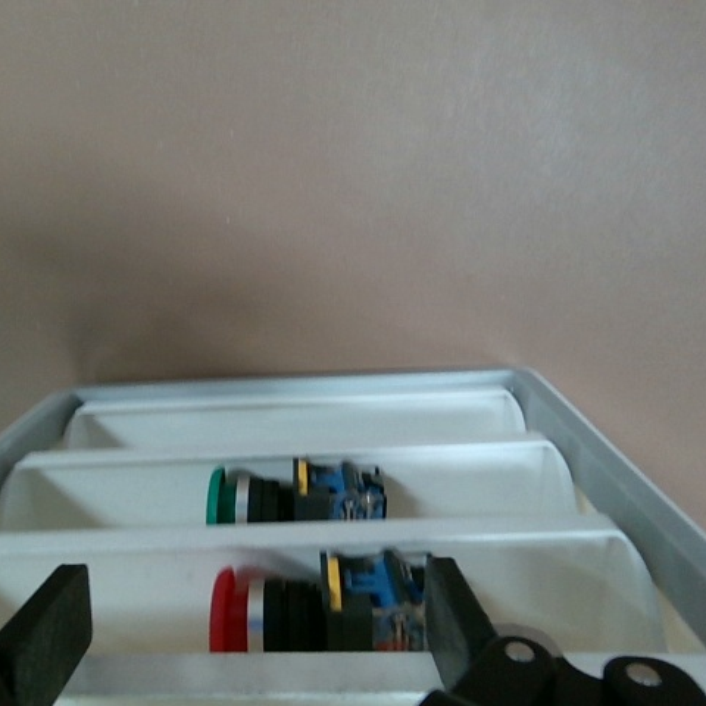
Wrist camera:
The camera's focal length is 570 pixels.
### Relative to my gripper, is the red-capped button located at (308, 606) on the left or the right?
right

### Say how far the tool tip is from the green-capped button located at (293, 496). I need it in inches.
about 3.4 in

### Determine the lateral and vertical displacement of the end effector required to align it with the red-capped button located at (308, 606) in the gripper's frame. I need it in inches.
right 0.5 in, down 0.8 in

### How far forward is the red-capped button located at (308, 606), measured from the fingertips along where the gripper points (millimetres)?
about 20 mm

